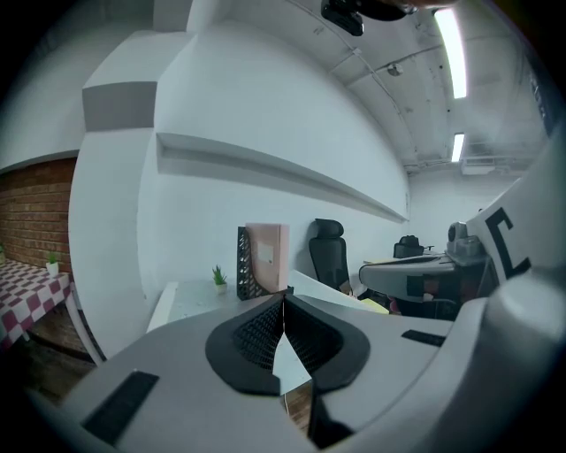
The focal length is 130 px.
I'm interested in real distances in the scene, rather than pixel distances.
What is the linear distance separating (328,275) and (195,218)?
1.02 meters

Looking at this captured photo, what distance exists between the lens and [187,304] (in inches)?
16.13

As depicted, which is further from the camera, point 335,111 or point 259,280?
point 335,111

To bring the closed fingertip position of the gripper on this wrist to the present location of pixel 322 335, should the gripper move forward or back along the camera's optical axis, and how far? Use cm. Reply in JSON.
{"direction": "back", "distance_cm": 4.7}

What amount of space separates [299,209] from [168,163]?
0.92m

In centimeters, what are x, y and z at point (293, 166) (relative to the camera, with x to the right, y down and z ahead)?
(7.2, -41.6, 85.7)

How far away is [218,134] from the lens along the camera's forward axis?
0.55 metres

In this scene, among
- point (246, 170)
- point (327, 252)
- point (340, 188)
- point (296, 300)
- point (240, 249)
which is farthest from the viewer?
point (340, 188)

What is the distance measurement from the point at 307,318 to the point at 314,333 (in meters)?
0.01

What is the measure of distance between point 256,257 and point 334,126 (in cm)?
136.6

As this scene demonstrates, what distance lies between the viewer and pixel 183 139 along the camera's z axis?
494mm

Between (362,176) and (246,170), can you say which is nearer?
(246,170)

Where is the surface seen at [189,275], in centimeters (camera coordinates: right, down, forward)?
(-51.5, 26.5, 63.1)

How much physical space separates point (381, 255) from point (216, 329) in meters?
2.89

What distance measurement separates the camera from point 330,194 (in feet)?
4.08

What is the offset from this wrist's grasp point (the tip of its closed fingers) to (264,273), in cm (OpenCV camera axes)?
(-6.5, 9.5, 30.6)

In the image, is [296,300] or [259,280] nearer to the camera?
[296,300]

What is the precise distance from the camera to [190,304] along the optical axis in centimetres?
41.5

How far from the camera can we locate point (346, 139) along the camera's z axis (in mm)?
1149

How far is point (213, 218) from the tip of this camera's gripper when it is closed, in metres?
0.72

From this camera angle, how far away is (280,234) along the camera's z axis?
0.36 m

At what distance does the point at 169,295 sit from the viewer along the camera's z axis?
43.8 cm

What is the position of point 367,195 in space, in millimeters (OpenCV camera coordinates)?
(1007, -380, 1407)

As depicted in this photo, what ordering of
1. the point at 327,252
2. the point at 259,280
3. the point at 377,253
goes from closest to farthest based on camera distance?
the point at 259,280 → the point at 327,252 → the point at 377,253

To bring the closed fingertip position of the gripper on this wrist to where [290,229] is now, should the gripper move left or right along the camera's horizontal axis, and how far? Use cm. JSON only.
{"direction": "right", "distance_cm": 5.2}

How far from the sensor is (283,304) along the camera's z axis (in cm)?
9.8

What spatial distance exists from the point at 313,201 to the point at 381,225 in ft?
6.00
